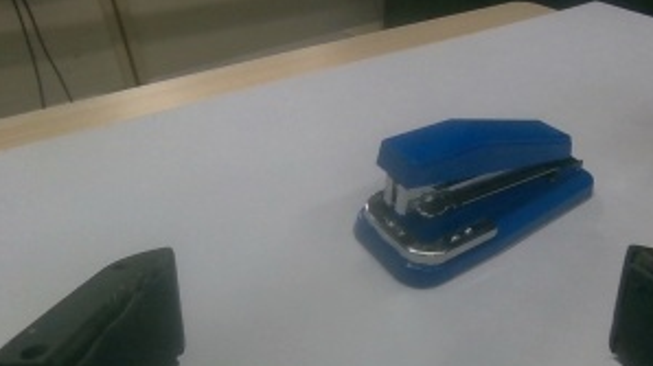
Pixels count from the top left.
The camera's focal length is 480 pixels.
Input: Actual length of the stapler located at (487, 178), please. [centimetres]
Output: 11.6
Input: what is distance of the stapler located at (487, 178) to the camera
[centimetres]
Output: 23.3
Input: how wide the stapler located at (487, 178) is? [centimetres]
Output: 6.8
